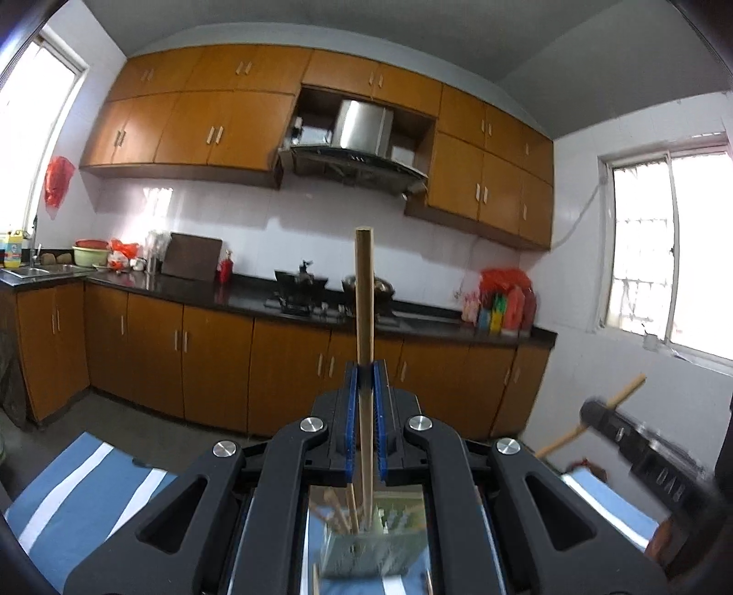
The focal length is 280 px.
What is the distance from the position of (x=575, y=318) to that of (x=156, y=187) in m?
3.114

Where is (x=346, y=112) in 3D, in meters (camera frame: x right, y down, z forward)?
(-0.119, -1.138, 1.477)

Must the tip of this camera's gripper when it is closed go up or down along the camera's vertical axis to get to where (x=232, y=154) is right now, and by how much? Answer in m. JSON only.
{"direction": "up", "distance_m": 0.842}

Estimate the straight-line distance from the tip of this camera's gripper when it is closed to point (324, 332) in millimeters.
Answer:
1243

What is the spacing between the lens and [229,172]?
4.702 ft

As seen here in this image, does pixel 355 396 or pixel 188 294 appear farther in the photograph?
pixel 188 294

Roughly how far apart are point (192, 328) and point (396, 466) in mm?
1433

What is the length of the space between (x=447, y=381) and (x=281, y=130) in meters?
1.731

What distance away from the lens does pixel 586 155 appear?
1.432m

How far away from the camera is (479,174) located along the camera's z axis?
1639mm

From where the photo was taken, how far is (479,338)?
5.298 ft

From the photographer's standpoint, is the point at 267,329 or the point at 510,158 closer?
the point at 267,329

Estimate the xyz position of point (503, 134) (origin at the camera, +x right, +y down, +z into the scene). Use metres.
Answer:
(1.009, -1.194, 1.643)

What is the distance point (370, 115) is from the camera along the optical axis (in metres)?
1.501

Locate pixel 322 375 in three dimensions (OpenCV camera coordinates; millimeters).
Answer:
(-214, 393, 1372)

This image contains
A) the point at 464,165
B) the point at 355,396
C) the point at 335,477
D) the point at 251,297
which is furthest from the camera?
the point at 464,165

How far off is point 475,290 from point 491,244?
0.408 meters

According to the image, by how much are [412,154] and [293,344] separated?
1.581 metres

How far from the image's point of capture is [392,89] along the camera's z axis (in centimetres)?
145.2

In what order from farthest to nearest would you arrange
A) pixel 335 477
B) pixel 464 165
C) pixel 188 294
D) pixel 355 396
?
pixel 464 165
pixel 188 294
pixel 355 396
pixel 335 477

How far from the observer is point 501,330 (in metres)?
1.893

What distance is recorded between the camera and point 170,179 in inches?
61.51

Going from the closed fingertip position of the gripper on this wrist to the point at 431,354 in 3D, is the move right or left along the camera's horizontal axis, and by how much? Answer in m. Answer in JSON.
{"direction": "right", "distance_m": 0.359}

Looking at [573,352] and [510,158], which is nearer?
[573,352]

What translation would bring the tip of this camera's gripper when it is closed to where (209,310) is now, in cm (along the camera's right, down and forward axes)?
(-74.9, 2.9, 108.4)

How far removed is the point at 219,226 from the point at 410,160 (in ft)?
4.742

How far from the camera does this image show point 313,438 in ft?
0.228
